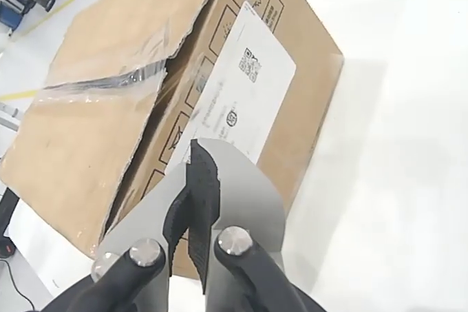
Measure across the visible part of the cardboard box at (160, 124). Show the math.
Actual span ≈ 29.1 cm
Opposite edges: (29, 205), (322, 26)
Apparent span = √((322 − 29)² + (205 − 26)²) = 343 px
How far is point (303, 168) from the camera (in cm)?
28.4
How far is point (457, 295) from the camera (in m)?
0.176
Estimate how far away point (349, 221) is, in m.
0.235
